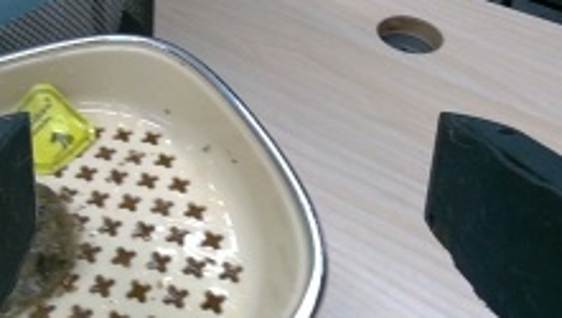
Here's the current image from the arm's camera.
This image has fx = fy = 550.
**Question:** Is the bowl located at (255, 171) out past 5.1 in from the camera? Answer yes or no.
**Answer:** yes

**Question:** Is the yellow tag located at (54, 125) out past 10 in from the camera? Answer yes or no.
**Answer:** no

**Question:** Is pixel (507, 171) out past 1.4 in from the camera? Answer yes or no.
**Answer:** yes

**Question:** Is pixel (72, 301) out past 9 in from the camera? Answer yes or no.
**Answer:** no

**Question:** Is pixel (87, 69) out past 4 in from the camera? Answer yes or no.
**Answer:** yes

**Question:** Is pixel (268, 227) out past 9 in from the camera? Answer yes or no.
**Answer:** no

